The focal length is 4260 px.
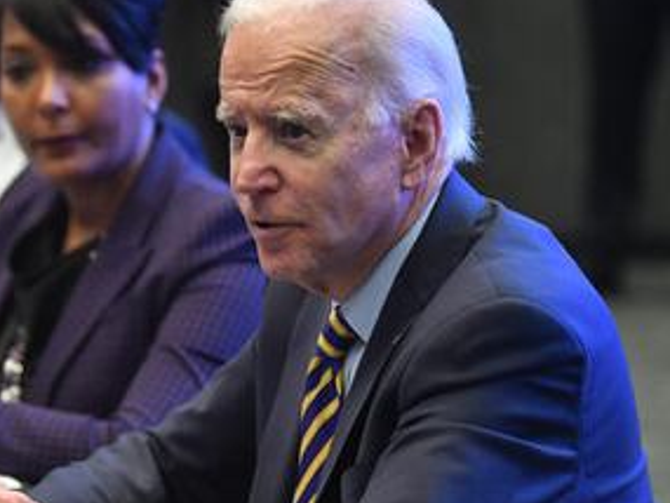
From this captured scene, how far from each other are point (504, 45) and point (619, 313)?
2.29 meters

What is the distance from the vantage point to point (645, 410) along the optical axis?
1352 centimetres

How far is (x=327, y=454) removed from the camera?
4402 millimetres

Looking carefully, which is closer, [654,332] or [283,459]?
[283,459]

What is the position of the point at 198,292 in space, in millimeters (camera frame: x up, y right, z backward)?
(-58, -194, -6055)

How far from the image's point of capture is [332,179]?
435 centimetres

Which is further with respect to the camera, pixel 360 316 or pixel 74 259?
pixel 74 259

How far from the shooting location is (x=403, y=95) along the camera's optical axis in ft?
14.1

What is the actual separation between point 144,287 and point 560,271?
1.93 meters

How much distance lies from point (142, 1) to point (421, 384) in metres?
2.41

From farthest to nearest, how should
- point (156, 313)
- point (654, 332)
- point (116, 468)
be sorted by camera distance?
point (654, 332) → point (156, 313) → point (116, 468)

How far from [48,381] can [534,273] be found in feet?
7.24

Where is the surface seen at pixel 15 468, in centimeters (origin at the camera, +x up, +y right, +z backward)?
(-30, -43, -578)

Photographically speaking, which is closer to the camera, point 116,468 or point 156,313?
point 116,468

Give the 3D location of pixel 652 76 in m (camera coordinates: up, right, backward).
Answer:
(0.71, 1.28, -17.22)

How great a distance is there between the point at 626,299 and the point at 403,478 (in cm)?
1334

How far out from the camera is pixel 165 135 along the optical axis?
6482mm

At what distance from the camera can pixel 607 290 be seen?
17484 millimetres

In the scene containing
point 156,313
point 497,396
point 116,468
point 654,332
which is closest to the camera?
point 497,396

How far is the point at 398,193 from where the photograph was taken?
14.4 feet

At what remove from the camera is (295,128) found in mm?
4362

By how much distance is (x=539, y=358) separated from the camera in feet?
13.2

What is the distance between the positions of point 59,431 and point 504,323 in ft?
6.13
